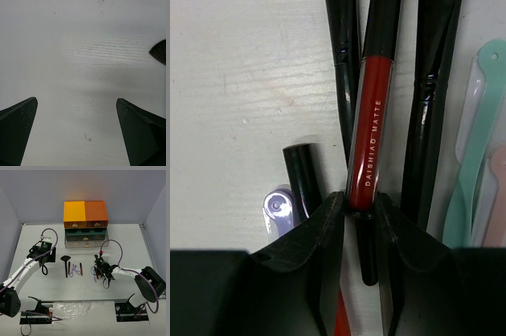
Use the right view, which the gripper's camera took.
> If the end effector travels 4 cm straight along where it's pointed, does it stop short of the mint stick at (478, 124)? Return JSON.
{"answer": false}
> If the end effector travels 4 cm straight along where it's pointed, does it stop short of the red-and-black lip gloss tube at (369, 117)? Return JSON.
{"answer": false}
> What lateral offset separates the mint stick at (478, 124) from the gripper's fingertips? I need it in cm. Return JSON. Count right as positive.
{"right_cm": 5.2}
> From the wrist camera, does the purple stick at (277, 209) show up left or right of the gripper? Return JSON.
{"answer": "left"}
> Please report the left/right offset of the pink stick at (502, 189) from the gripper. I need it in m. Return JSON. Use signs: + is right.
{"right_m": 0.064}
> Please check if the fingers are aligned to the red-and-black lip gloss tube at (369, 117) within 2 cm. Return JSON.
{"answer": false}
